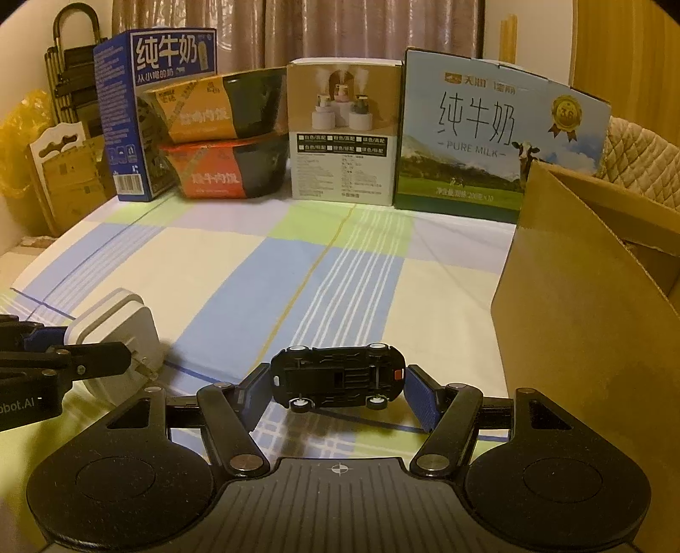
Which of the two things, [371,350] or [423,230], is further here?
[423,230]

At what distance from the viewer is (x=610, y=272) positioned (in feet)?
0.287

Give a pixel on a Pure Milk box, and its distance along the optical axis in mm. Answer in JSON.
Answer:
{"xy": [488, 136], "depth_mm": 305}

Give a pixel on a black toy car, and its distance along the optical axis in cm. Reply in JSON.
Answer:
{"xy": [338, 375], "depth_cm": 13.6}

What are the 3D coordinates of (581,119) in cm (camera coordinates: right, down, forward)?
(29.5, -21.2, 25.6)

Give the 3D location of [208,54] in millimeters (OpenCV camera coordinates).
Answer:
(-235, -438, 424)

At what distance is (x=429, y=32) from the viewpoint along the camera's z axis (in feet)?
2.917

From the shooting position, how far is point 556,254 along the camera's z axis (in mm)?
136

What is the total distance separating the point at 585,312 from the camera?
0.106 metres

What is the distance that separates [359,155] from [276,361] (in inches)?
11.75

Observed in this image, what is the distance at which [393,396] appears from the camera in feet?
0.459

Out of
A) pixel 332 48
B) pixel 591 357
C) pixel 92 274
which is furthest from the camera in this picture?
pixel 332 48

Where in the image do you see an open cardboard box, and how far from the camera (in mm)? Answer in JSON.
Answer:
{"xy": [596, 298], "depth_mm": 97}

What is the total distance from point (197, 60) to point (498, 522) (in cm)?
63.7

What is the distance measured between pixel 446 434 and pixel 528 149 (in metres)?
0.371

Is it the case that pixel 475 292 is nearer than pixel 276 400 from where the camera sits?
No

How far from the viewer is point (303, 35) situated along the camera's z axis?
0.970 metres

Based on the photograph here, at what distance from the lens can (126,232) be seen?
35.5cm

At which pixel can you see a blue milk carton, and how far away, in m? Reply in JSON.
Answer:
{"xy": [127, 113], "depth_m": 0.330}

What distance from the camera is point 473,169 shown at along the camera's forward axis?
33.4cm

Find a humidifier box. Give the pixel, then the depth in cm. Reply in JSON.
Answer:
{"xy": [344, 132], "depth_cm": 33.9}
